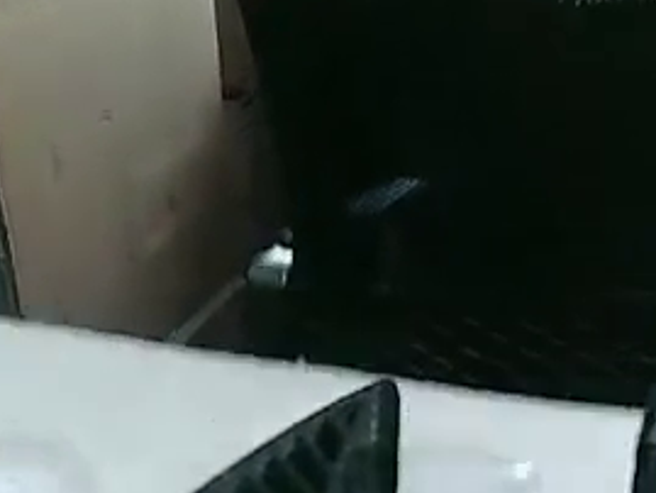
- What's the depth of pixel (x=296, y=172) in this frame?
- 65.8 centimeters
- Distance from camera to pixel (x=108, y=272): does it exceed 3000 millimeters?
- no
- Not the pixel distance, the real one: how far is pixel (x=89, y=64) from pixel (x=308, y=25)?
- 67.1 centimeters
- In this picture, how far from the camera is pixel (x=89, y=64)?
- 122.1 centimeters
